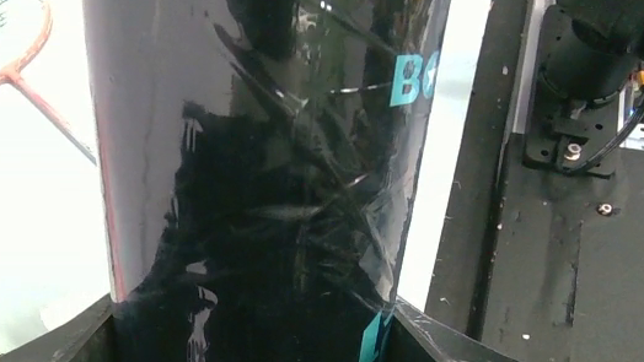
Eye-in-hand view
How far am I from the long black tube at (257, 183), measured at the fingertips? About 0.071m.
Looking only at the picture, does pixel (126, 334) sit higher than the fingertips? No.
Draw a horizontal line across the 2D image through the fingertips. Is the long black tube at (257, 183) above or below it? Above.
